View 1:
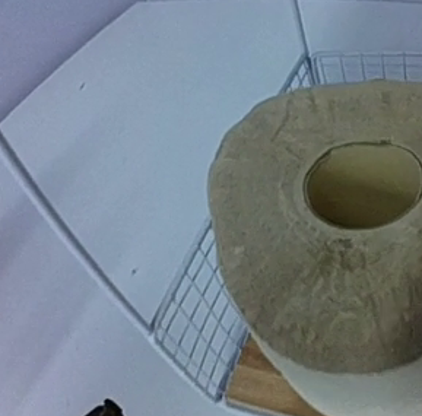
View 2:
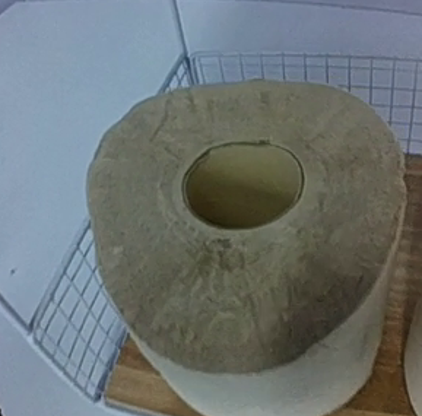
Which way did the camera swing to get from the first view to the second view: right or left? Right.
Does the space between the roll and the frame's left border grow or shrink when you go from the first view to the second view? Shrink.
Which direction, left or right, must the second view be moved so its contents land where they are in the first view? Right.
